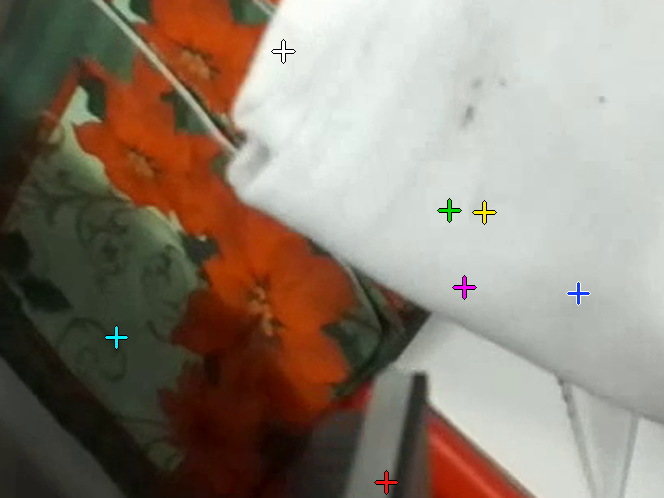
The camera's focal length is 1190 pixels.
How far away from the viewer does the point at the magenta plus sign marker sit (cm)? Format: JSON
{"result_cm": 20.3}
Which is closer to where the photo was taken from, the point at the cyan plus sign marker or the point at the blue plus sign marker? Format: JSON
{"result": "point at the blue plus sign marker"}
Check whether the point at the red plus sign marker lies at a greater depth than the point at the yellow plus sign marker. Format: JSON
{"result": false}
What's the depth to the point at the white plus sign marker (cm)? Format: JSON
{"result_cm": 19.5}
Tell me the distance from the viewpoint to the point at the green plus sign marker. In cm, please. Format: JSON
{"result_cm": 19.6}
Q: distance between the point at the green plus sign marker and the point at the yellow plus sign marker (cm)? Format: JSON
{"result_cm": 0.6}
